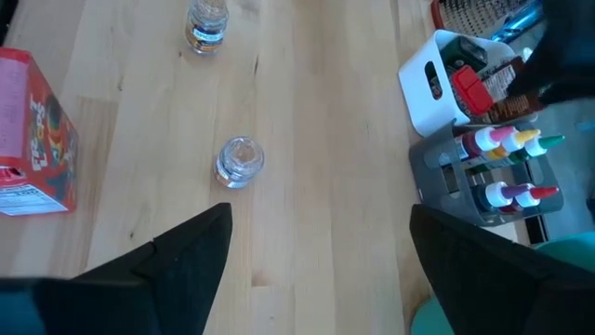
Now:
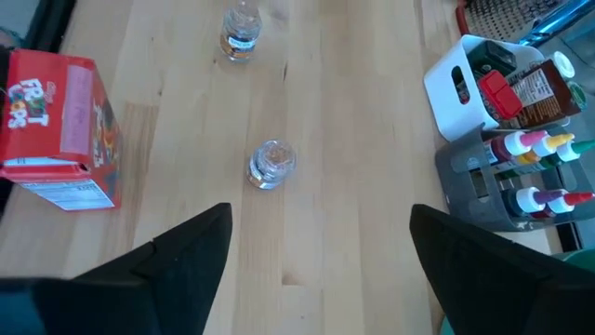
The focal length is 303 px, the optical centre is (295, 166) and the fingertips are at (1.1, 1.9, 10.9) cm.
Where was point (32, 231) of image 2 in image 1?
out of view
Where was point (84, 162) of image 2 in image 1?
[16, 166]
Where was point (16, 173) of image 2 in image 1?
out of view
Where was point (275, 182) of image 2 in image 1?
[244, 181]
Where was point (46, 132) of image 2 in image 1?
out of view
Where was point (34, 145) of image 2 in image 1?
out of view
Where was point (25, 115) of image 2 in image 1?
out of view
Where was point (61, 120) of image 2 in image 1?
out of view
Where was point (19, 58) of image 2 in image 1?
out of view
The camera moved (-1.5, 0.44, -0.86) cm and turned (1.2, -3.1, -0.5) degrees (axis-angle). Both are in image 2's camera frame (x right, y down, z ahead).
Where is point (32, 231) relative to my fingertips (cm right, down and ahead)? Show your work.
Same point in image 1: out of view, so can't triangulate
Estimated depth ≈ 24.5 cm
Right of the camera ≈ -21.6 cm
Down from the camera ≈ 5.3 cm
From the fingertips = (right, down, depth) − fingertips = (-21.6, 5.3, 24.5) − (1.1, 1.9, 10.9) = (-22.7, 3.4, 13.6) cm
Between the fingers? no
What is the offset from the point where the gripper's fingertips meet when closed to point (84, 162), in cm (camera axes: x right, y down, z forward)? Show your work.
Same point in image 1: (16, 166)
Lens distortion: small
With the camera's turn undone = (16, 166) rotated by (-1.2, 3.1, 0.5) degrees = (45, 170)
Shift in x = 45 − 84 = -39 px
Pixels from centre = 45 − 295 = -250 px
Depth = (focal length × move right − pixels from centre × move ahead) ÷ shift = (303 × (-1.5) − (-250) × (-0.86)) ÷ (-39) = (-454.5 − 215) ÷ (-39) = -669.5 ÷ (-39) = 17.2 cm
Right of the camera = (x − centre x) × depth ÷ focal length = (84 − 295) × 17.2 ÷ 303 = -12.0 cm
Down from the camera = (y − centre y) × depth ÷ focal length = (162 − 166) × 17.2 ÷ 303 = -0.2 cm
From the fingertips = (right, down, depth) − fingertips = (-12.0, -0.2, 17.2) − (1.1, 1.9, 10.9) = (-13.1, -2.1, 6.3) cm
Between the fingers? no
